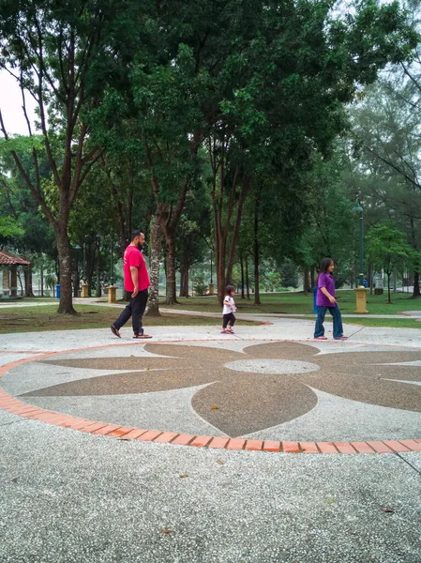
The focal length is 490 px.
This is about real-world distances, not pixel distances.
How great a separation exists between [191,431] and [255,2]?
50.1ft

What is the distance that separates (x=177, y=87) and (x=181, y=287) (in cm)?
3410

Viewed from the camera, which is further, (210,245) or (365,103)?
(210,245)

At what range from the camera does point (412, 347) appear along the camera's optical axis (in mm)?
9156

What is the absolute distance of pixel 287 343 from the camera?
9.71m

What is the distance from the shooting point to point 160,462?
3.23 metres

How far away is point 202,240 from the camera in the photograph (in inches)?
1796

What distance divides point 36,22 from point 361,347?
14.5 m

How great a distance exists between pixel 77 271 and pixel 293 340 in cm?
4436

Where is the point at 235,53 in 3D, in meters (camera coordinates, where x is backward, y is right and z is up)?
(-15.48, 0.80, 7.17)

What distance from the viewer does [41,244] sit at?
50062mm

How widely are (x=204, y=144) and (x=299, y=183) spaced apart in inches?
234

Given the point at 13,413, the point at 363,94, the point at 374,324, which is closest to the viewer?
the point at 13,413

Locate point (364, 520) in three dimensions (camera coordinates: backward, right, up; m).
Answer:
(-2.44, 0.76, -1.18)

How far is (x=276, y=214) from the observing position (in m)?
27.0

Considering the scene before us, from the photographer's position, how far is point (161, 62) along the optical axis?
16.7m

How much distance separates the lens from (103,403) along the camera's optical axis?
15.7ft

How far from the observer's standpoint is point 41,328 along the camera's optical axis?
42.8ft

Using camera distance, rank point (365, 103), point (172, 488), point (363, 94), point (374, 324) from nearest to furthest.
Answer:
point (172, 488) < point (374, 324) < point (363, 94) < point (365, 103)

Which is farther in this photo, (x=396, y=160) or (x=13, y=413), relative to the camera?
(x=396, y=160)

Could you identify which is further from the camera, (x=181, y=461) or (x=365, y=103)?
(x=365, y=103)

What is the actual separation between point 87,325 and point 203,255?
1572 inches

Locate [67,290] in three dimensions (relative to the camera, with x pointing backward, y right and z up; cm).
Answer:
(-1848, -536, -34)
